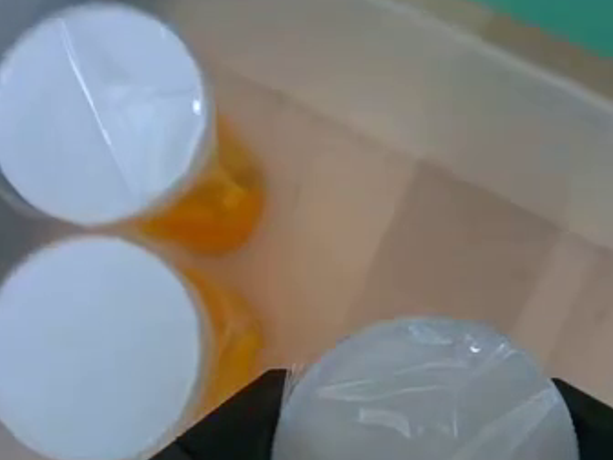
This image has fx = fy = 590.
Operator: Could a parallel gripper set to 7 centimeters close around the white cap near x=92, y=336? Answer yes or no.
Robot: yes
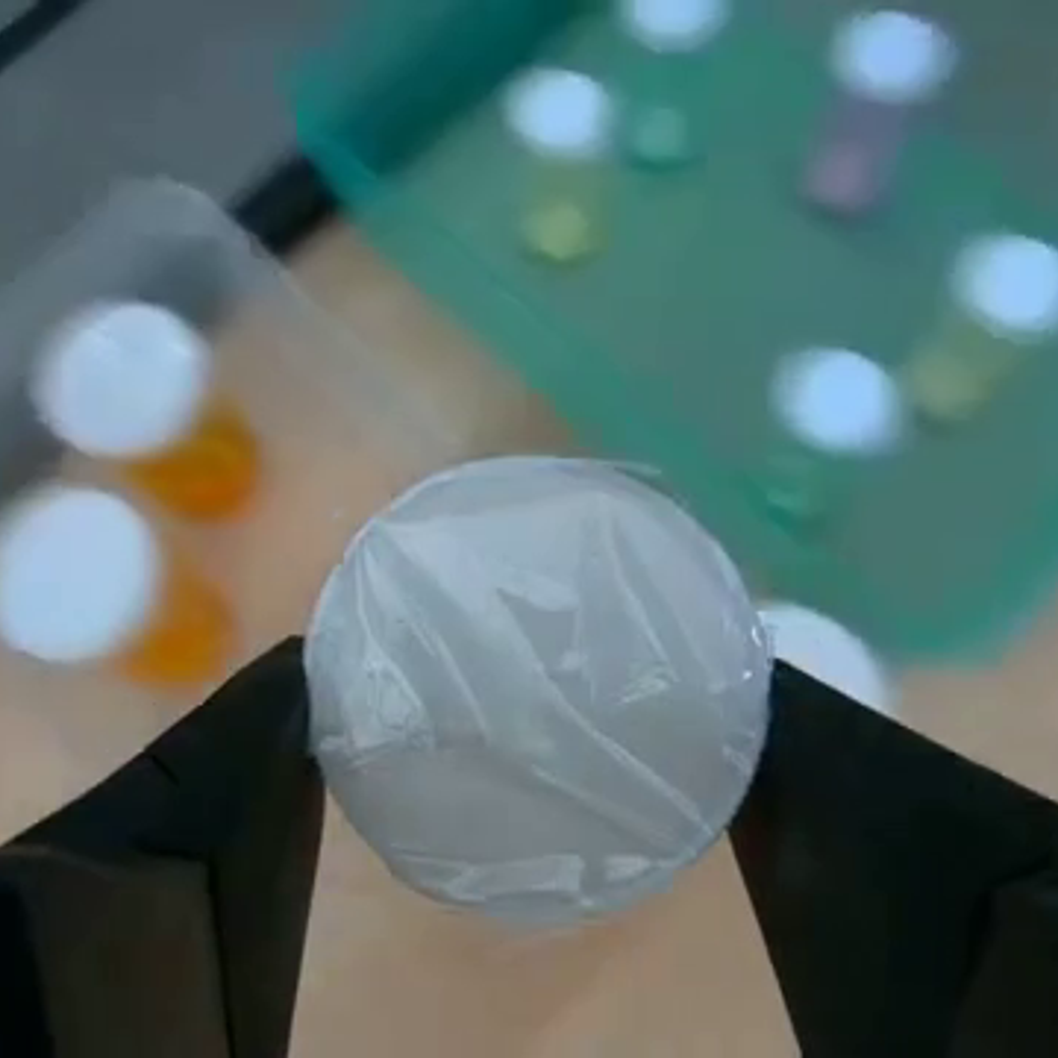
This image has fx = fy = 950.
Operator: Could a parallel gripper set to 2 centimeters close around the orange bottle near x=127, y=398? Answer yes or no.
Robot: no
